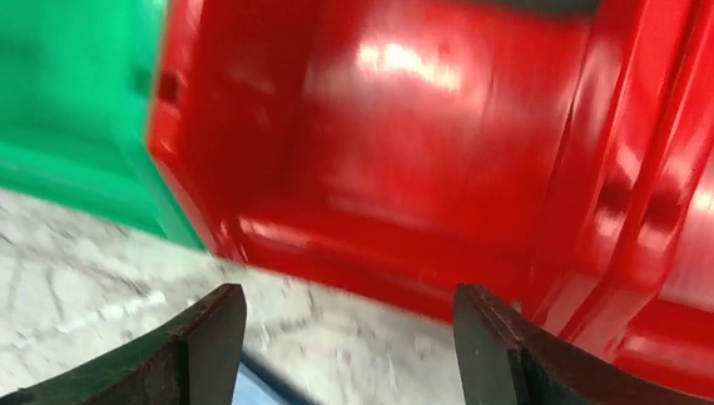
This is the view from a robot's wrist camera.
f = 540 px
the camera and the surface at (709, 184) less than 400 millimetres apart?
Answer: Yes.
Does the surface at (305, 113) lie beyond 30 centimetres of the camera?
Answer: No.
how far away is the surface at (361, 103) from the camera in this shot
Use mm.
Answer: Approximately 207 millimetres.
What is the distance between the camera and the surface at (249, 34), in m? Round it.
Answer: Approximately 0.16 metres.
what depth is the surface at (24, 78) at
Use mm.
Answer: Approximately 235 millimetres.
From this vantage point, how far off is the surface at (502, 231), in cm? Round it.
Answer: Approximately 20 centimetres.
